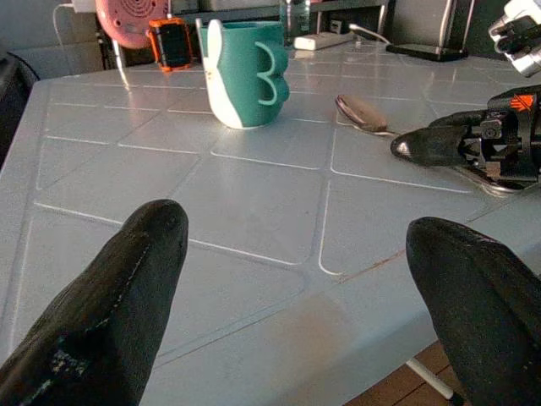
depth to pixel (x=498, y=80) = 467 mm.
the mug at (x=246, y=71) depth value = 304 mm.
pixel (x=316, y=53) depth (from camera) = 716 mm.
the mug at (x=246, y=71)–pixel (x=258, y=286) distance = 210 mm.
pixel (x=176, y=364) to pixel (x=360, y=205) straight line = 143 mm.
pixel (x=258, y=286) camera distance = 167 mm.
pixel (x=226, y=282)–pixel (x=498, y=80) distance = 496 mm.
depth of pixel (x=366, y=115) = 332 mm.
